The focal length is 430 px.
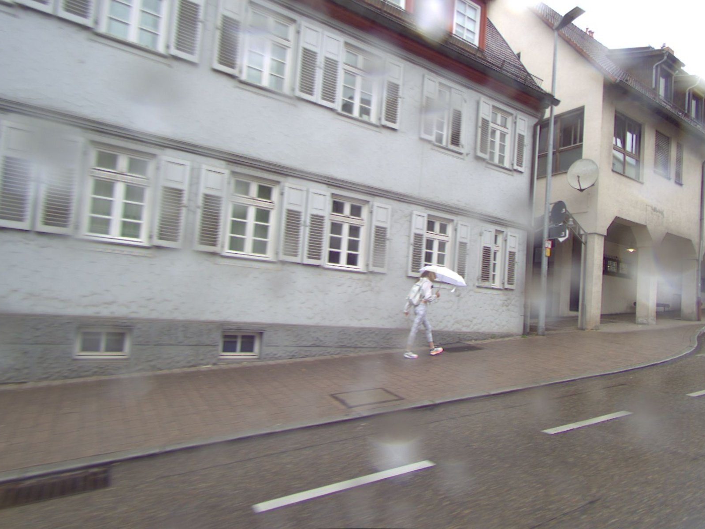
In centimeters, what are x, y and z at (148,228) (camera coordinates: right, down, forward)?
(-317, -54, 686)

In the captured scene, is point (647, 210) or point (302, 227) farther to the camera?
point (647, 210)

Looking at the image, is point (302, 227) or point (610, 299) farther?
point (610, 299)

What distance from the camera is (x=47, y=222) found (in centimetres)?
618

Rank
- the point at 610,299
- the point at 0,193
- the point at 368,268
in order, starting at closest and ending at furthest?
the point at 0,193, the point at 368,268, the point at 610,299

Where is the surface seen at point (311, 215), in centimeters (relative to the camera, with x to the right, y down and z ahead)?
(-76, -89, 822)

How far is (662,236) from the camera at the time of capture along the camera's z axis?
17426mm

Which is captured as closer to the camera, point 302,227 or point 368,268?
point 302,227

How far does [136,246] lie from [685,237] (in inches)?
741

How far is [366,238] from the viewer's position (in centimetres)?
888

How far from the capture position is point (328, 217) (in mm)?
8579

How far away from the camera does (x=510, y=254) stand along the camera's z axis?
10978 mm

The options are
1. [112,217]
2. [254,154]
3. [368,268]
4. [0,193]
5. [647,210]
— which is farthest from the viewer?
[647,210]

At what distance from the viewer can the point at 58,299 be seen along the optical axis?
6296mm

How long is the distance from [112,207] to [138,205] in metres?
0.43

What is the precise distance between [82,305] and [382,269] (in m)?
5.22

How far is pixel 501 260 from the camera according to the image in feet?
35.7

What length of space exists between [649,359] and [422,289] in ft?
14.9

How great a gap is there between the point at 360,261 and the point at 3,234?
18.6 ft

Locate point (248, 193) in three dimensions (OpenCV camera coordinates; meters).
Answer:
(-1.84, -1.21, 7.79)

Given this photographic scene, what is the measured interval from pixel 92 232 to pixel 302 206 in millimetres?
3365

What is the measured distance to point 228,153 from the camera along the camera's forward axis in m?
7.48

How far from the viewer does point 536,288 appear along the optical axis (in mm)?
11072
